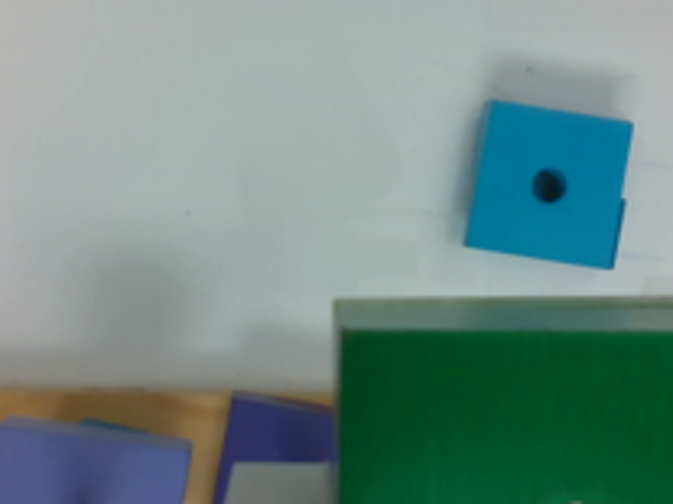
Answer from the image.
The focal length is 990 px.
Operator: Please tell me the depth of the green block located at 508,447 as seen from the camera.
Robot: 4.3 inches.
Operator: Please tell me the depth of the spot at pixel 281,112 as seen from the camera.
Robot: 19.2 inches.
Operator: Please tell me the depth of the white table located at 115,56 as seen from the camera.
Robot: 19.0 inches.
Operator: Please tell me the depth of the spot at pixel 310,34 as seen from the camera.
Robot: 19.2 inches.
